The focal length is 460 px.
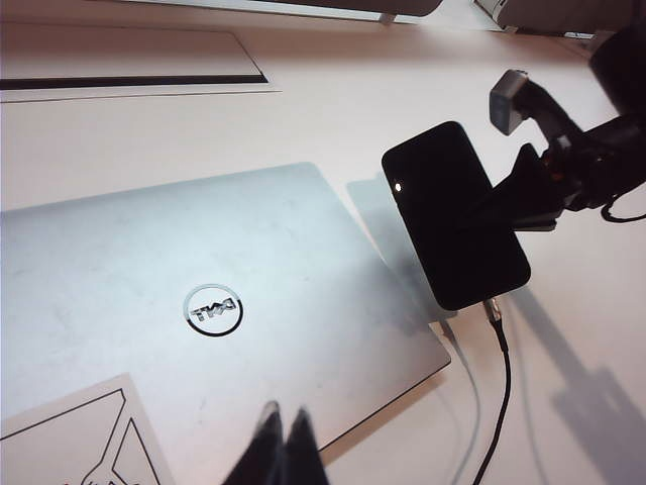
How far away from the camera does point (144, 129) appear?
0.420m

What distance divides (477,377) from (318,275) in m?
0.168

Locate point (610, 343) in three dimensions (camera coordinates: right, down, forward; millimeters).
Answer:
(304, 108, 504)

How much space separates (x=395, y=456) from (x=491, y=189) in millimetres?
231

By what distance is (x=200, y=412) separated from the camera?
273 millimetres

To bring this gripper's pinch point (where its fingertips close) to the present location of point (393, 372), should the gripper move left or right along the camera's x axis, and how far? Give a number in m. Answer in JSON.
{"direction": "right", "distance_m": 0.056}

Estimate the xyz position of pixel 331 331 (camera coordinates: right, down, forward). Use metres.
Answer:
(0.000, 0.066, 0.344)

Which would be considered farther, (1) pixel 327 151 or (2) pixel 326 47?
(2) pixel 326 47

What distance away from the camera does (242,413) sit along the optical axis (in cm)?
28.3

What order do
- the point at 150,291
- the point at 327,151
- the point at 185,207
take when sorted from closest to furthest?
1. the point at 150,291
2. the point at 185,207
3. the point at 327,151

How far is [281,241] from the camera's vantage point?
0.377 meters

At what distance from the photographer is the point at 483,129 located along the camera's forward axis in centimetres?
69.8

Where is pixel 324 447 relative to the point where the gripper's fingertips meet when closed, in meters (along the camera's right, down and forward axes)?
(0.005, 0.091, 0.198)

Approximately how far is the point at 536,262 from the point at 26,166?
516mm

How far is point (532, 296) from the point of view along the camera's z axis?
499 mm

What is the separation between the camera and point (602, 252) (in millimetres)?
618

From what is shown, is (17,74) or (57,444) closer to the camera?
(57,444)

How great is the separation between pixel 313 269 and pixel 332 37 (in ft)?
1.457

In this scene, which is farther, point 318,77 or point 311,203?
point 318,77

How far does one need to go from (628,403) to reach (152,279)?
1.508 ft

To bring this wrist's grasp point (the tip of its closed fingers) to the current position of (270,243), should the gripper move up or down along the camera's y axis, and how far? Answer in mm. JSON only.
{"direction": "up", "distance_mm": 39}

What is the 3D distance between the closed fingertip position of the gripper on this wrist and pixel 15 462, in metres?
0.206

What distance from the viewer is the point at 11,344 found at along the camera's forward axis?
0.254 m

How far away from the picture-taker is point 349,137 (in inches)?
21.36

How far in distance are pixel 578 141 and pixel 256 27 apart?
439mm

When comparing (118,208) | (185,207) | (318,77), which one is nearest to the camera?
(118,208)

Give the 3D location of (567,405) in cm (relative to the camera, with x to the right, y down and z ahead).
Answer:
(21.6, 14.8, 42.2)
